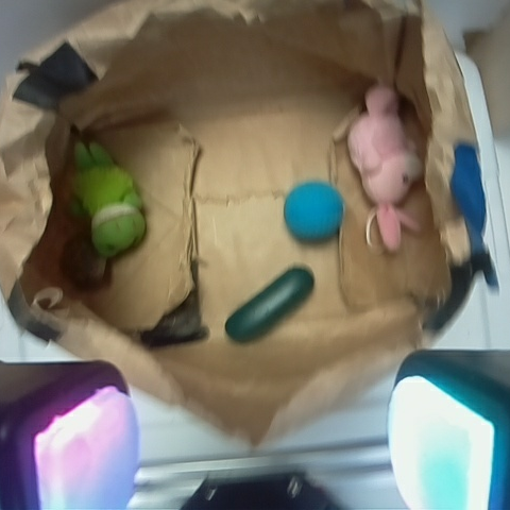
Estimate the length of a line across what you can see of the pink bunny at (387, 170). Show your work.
Physical span ≈ 10.0 cm
Opposite edges: (371, 88), (400, 231)
Span in the image = √((400 − 371)² + (231 − 88)²) = 146 px
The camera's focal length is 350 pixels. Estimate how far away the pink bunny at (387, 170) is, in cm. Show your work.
Distance = focal length × physical span ÷ span in the image = 350 × 10.0 ÷ 146 = 24.0 cm
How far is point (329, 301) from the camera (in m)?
0.257
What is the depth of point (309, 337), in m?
0.250
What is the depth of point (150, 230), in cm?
26.4
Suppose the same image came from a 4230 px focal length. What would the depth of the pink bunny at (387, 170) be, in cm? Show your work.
Distance = focal length × physical span ÷ span in the image = 4230 × 10.0 ÷ 146 = 289.7 cm
